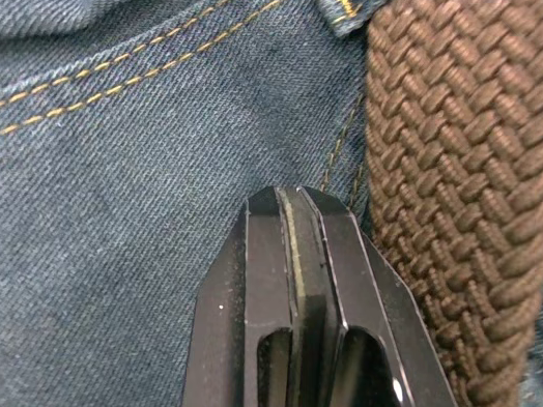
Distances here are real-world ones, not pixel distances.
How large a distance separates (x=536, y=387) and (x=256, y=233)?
0.221 feet

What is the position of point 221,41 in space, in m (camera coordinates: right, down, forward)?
(-0.011, -0.035, 0.088)

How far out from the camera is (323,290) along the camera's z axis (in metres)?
0.063

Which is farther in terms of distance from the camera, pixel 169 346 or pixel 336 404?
pixel 169 346

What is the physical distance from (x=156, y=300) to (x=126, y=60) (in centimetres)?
5.0

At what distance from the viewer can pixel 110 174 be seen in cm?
8.4

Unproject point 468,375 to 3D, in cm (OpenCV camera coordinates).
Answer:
(3.2, 2.8, 6.8)

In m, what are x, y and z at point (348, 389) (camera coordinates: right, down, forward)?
(0.011, 0.028, 0.063)

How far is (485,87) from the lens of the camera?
0.067 meters

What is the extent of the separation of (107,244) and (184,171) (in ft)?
0.072

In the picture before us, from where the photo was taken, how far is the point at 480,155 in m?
0.068

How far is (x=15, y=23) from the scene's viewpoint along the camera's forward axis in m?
0.079

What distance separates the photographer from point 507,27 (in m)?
0.066

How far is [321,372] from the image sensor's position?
0.211ft

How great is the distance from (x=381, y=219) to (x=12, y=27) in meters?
0.084

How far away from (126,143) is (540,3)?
7.9 cm

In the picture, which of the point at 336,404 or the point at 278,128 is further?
the point at 278,128

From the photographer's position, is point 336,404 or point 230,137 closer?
point 336,404

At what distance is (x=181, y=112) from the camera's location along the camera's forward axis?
3.47 inches

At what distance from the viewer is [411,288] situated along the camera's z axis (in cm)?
7.8
